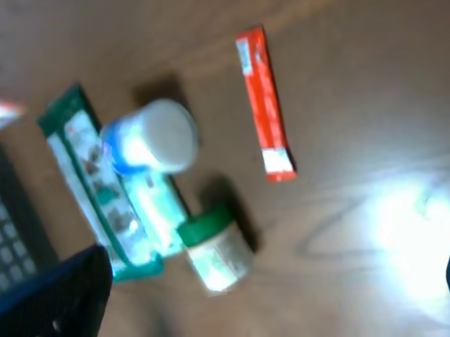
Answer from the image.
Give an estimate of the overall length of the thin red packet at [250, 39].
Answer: That's around 6.2 inches.
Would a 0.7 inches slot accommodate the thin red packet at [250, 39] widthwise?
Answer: no
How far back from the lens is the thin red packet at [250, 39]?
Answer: 13.1 inches.
